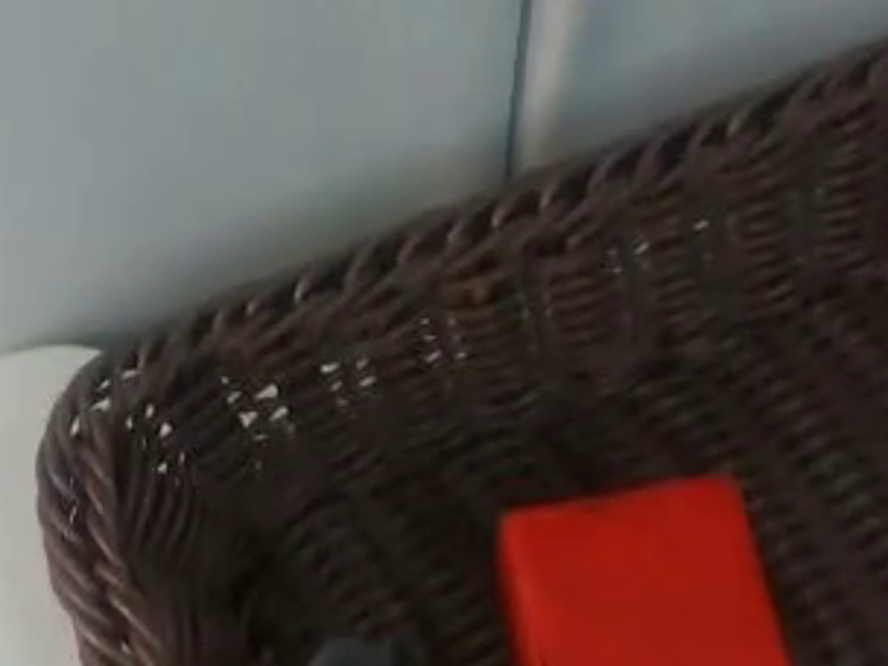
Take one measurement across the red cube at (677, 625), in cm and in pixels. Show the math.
Physical size ≈ 5.1 cm
Endpoints: (518, 657), (773, 607)
Size in the image = √((773 - 518)² + (657 - 607)²) = 260 px
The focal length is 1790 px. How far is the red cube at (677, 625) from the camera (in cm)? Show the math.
Depth = focal length · physical size / size in the image = 1790 · 5.1 / 260 = 35.1 cm
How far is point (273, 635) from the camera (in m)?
0.41
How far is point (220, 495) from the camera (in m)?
0.40
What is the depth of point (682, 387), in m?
0.43
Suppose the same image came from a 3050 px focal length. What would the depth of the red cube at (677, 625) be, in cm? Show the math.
Depth = focal length · physical size / size in the image = 3050 · 5.1 / 260 = 59.8 cm
